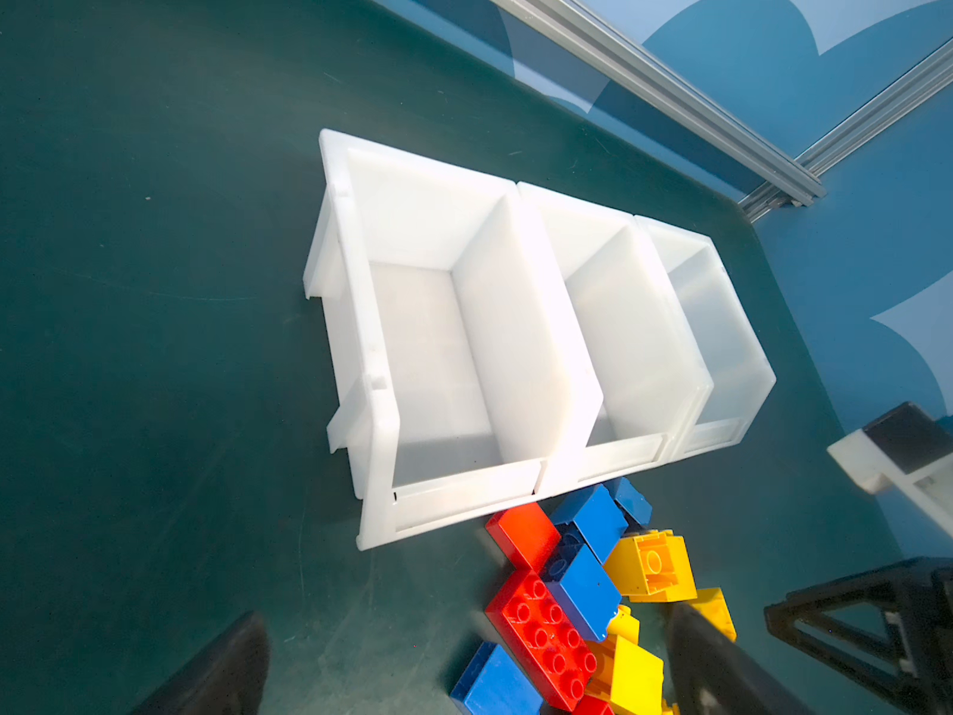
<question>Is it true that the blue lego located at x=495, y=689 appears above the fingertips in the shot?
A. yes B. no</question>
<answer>B. no</answer>
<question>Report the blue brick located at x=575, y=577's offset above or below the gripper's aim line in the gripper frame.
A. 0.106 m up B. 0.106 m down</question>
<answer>B. 0.106 m down</answer>
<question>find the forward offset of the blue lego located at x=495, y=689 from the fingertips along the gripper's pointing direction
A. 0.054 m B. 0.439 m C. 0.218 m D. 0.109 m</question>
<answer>A. 0.054 m</answer>
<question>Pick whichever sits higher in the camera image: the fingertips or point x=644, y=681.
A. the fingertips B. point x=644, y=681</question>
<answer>A. the fingertips</answer>
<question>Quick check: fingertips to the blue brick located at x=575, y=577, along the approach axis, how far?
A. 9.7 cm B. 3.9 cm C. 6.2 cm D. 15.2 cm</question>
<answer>A. 9.7 cm</answer>
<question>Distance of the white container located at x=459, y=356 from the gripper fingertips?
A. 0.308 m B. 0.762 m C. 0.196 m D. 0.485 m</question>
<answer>C. 0.196 m</answer>
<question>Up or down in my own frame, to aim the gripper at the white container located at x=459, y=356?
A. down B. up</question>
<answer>A. down</answer>
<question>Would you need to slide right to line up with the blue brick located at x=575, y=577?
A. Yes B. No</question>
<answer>A. Yes</answer>
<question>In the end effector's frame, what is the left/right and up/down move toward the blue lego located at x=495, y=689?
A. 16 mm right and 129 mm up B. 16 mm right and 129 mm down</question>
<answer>B. 16 mm right and 129 mm down</answer>
